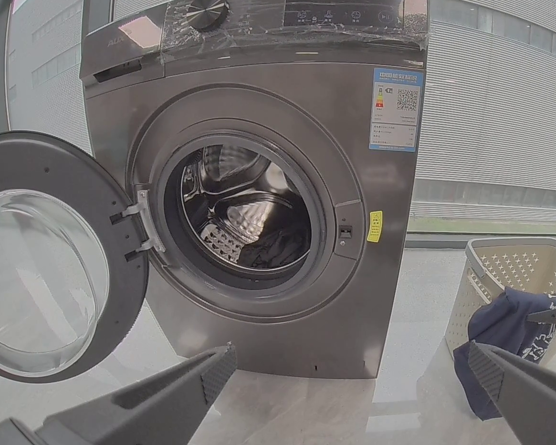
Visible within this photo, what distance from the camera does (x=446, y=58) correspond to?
2.528 feet

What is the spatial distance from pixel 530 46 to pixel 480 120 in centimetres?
48.4

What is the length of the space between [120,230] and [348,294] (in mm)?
434

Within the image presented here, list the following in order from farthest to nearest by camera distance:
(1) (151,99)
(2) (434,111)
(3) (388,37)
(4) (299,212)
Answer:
1. (2) (434,111)
2. (4) (299,212)
3. (1) (151,99)
4. (3) (388,37)

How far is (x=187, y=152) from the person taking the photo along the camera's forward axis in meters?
0.399

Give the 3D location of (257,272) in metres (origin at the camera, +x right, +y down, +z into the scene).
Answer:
(-0.048, 0.110, 0.561)

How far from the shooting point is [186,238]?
539 mm

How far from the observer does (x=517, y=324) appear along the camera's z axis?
296mm

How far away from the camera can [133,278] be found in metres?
0.472

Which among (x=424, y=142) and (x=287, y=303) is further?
(x=424, y=142)

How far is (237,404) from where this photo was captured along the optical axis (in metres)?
0.573

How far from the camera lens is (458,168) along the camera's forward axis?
956mm

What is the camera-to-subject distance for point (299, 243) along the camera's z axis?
1.913 feet

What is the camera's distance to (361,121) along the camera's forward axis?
0.994ft

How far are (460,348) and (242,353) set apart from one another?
531mm

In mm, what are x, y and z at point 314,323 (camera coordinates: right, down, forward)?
(69, 211, 492)

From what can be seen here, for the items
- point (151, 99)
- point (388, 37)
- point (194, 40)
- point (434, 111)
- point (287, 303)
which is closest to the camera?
point (388, 37)

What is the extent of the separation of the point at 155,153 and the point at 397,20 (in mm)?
420

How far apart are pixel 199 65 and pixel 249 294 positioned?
41.0 cm

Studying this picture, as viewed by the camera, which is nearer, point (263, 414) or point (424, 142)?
point (263, 414)

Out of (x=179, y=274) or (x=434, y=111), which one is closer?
(x=179, y=274)

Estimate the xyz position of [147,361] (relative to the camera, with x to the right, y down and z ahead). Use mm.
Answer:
(-433, 425, 712)

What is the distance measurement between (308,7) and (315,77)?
0.093 meters
